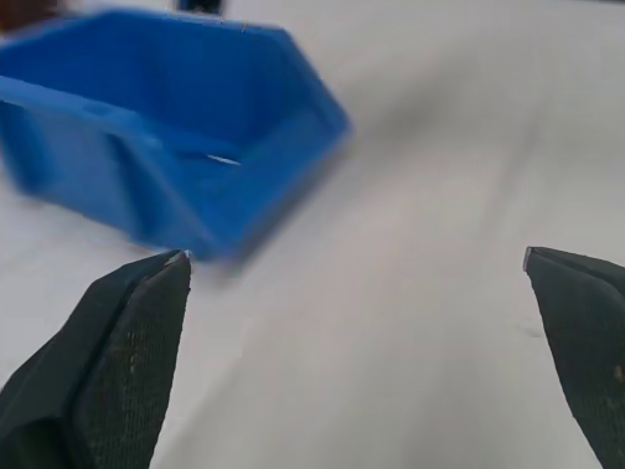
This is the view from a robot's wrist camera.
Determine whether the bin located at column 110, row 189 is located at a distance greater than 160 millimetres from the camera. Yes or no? Yes
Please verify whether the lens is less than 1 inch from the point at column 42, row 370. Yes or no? No
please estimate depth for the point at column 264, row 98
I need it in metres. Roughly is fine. 0.28 metres
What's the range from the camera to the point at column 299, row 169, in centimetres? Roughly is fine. 24 centimetres
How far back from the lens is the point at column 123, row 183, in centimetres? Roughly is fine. 21 centimetres
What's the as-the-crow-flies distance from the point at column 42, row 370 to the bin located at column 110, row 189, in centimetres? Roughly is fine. 17 centimetres
